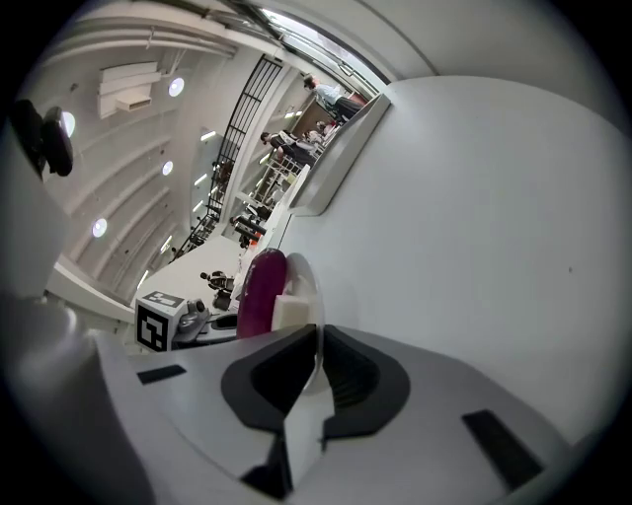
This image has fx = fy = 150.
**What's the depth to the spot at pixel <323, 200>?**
~268 mm.

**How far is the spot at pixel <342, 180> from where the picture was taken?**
~268 mm.

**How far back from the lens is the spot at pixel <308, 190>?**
~480 mm.

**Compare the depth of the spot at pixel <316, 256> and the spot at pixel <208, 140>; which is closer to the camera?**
The spot at pixel <316, 256>.

